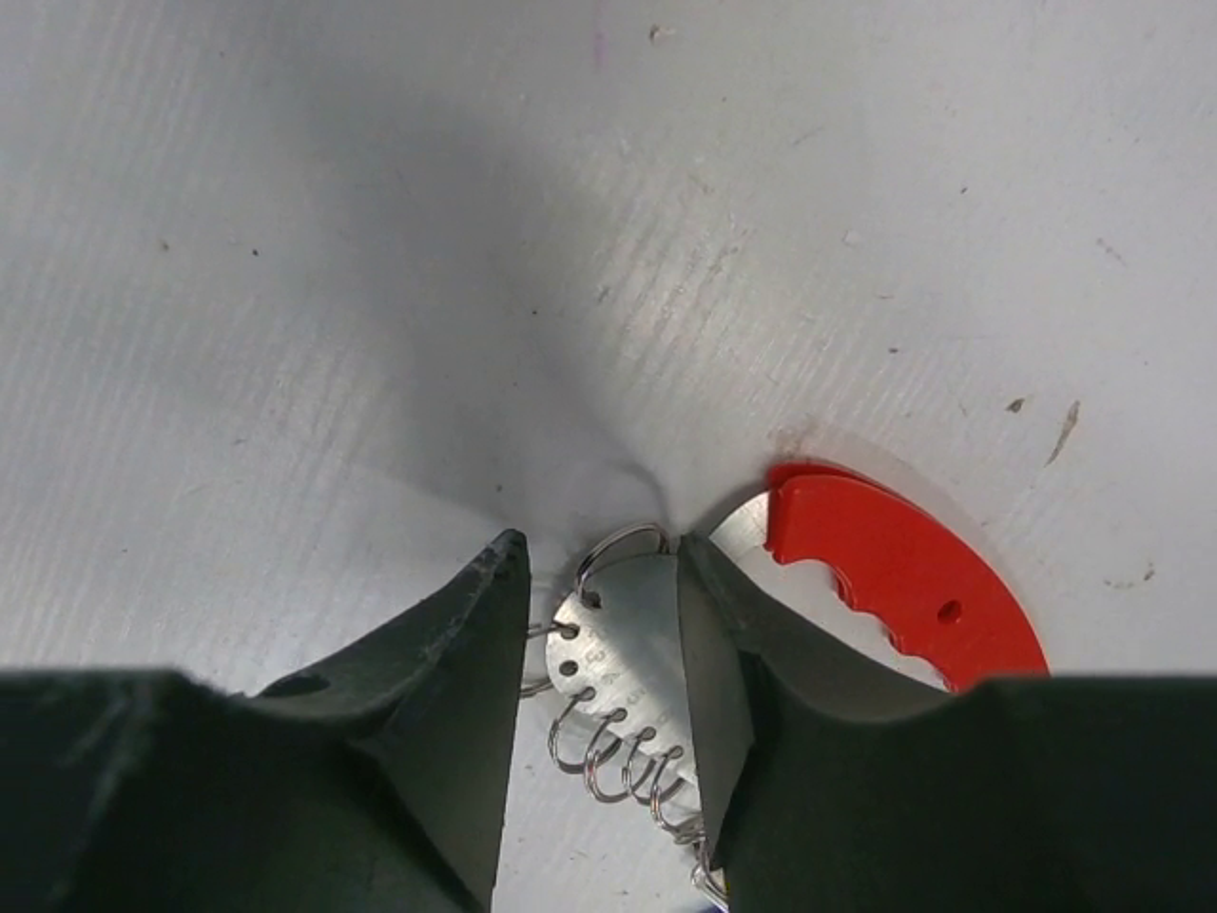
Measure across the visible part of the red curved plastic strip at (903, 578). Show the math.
Actual span ≈ 2.6 cm
Edges: (877, 615), (942, 526)
Span in the image = √((942 − 877)² + (615 − 526)²) = 110 px
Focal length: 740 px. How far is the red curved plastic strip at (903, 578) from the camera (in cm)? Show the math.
Depth = focal length × actual span ÷ span in the image = 740 × 2.6 ÷ 110 = 17.5 cm
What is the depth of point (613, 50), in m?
0.123
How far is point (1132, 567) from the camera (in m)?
0.191
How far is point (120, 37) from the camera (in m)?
0.110
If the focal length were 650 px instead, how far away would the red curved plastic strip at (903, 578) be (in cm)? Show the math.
Depth = focal length × actual span ÷ span in the image = 650 × 2.6 ÷ 110 = 15.4 cm
